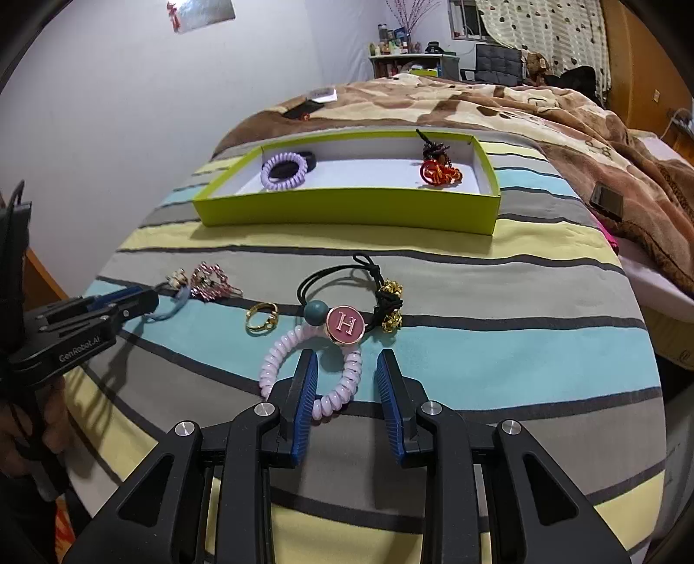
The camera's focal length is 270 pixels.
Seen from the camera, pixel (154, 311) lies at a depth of 7.1 inches.
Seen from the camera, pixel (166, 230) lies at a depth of 10.7 inches.
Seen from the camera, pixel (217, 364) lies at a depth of 5.5 inches.
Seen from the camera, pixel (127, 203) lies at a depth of 40.5 inches.
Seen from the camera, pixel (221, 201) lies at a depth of 8.5 inches.
